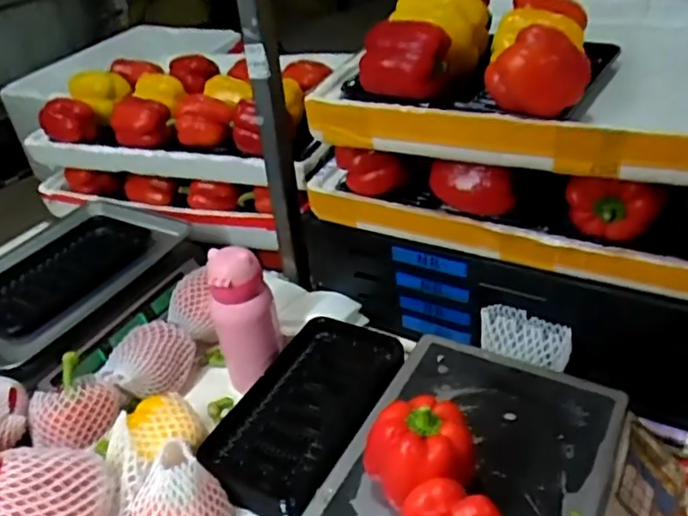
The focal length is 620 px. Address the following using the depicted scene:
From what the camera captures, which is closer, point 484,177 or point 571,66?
point 571,66

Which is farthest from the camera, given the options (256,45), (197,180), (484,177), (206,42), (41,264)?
(206,42)

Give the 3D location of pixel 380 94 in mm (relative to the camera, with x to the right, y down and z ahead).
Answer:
(40, -175, 665)

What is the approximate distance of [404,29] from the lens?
64.7cm

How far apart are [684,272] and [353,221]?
0.371 m

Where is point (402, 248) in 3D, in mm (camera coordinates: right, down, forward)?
(72, -12, 756)

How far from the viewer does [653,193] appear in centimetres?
59.5

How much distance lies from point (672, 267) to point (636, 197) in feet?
0.252

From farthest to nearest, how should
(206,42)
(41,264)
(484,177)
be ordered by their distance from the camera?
(206,42)
(41,264)
(484,177)

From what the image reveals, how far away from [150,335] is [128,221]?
0.818ft

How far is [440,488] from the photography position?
1.514ft

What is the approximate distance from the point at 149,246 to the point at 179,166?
15.1 cm

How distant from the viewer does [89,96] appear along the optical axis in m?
1.130

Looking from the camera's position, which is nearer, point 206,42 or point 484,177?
point 484,177

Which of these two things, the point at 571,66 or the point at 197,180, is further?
the point at 197,180

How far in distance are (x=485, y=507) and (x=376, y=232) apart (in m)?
0.385

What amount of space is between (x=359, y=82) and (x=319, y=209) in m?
0.182

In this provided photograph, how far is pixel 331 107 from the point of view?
659 mm

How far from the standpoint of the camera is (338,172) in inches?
30.62

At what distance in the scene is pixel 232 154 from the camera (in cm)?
95.6

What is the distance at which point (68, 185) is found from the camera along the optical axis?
1.165 metres

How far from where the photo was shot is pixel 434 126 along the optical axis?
62.0cm

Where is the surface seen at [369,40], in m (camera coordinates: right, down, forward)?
(0.028, -0.235, 0.672)
